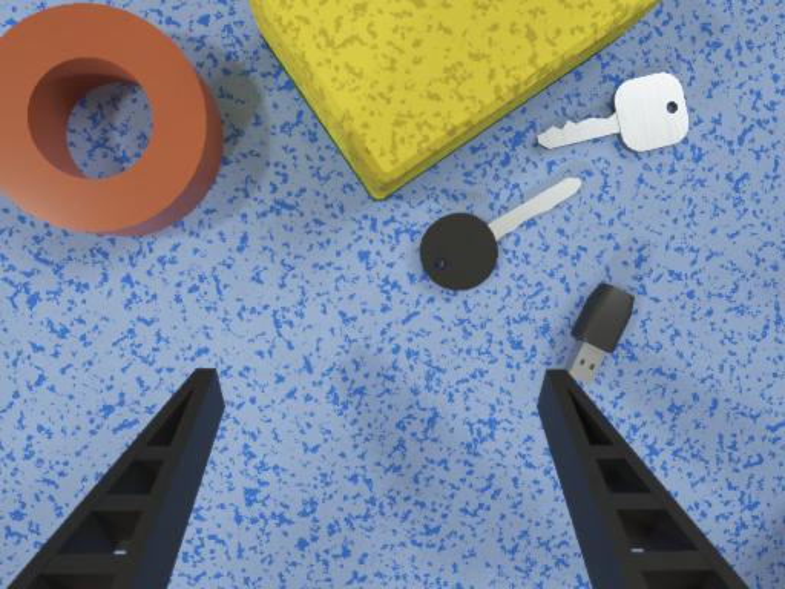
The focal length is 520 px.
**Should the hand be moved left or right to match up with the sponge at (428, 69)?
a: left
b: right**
b

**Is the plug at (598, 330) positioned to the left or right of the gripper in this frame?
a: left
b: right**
b

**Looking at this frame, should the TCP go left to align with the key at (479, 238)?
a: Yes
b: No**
b

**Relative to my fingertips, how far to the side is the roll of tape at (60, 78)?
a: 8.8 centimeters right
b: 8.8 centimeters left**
b

